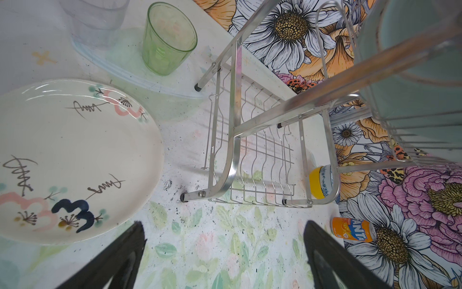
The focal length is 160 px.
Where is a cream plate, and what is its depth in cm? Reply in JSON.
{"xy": [75, 160], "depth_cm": 21.7}
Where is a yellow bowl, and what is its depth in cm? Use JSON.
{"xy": [316, 182], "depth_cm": 51.9}
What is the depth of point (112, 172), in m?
0.237
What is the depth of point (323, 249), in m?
0.078
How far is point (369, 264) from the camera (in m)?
0.617
